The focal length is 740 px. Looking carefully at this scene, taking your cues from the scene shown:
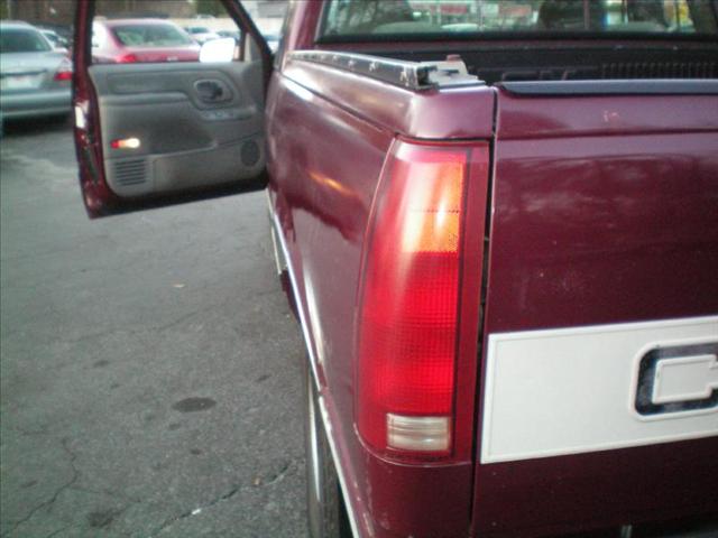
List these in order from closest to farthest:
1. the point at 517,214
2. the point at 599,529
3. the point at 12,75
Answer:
the point at 517,214 → the point at 599,529 → the point at 12,75

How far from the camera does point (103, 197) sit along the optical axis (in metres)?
3.64

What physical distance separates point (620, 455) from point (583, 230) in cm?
44

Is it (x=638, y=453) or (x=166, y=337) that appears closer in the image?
(x=638, y=453)

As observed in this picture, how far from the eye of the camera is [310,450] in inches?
88.2

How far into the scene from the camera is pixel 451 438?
4.26ft

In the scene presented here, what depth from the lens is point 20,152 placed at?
392 inches

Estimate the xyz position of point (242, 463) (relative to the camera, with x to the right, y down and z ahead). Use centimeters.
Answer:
(-45, 76, 287)

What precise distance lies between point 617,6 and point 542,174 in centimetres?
297

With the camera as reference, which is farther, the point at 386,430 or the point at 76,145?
the point at 76,145

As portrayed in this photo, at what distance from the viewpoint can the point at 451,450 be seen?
1.30 meters

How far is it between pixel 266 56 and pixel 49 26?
26.9 m

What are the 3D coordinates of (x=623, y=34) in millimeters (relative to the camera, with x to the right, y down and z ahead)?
(1266, -1126, 3539)

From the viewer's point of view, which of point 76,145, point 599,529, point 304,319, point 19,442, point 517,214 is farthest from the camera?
point 76,145

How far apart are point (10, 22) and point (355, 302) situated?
38.9 ft

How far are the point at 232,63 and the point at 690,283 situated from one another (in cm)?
307

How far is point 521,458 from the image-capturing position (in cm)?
131

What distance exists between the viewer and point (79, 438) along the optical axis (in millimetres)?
3090

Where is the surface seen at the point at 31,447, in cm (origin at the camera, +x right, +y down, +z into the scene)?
(-135, 74, 304)

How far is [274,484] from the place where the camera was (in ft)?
8.97

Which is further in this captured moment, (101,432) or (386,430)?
(101,432)

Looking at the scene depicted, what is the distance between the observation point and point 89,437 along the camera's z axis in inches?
122

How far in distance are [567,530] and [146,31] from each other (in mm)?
12348
